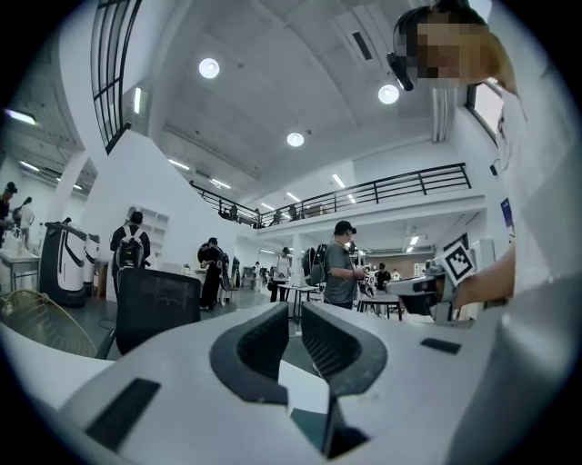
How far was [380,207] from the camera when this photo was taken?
10.080ft

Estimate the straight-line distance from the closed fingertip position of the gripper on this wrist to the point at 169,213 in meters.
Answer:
3.79

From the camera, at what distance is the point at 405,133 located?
314.7cm

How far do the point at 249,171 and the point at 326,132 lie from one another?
423.5cm

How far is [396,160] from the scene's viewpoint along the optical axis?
3.50 metres

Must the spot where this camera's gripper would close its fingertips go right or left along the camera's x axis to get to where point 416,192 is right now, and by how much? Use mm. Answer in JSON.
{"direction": "right", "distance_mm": 3380}

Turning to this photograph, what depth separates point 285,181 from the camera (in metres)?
6.21

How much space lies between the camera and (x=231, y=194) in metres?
8.72

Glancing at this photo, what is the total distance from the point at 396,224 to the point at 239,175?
751.0 centimetres

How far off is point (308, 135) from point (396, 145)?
3.16 meters

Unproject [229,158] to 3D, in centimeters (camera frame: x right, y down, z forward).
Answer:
(-307.8, -365.7, 586.8)

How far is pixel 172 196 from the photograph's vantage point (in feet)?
8.60

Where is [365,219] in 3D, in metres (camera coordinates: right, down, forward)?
(1.936, -0.365, 3.396)

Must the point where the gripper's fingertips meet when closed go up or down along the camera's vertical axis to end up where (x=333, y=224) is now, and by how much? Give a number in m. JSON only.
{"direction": "up", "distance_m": 0.293}

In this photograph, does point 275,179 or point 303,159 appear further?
point 275,179

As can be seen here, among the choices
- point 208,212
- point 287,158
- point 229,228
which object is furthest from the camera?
point 287,158

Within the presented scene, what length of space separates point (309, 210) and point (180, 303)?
4.96 metres

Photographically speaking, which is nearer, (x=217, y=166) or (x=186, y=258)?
(x=186, y=258)

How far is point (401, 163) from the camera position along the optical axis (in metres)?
3.39

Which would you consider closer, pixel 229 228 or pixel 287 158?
pixel 229 228

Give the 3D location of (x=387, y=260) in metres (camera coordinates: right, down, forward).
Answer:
(4.713, 1.354, 5.916)

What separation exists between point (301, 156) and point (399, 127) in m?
3.98

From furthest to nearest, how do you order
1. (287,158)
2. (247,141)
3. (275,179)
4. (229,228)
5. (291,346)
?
1. (275,179)
2. (287,158)
3. (247,141)
4. (229,228)
5. (291,346)

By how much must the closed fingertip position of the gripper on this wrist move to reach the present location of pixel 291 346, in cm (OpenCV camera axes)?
(-2.4, 158.0, 152.0)

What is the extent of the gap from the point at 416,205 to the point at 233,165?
24.293 ft

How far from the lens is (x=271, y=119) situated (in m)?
4.05

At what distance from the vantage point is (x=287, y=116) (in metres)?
3.92
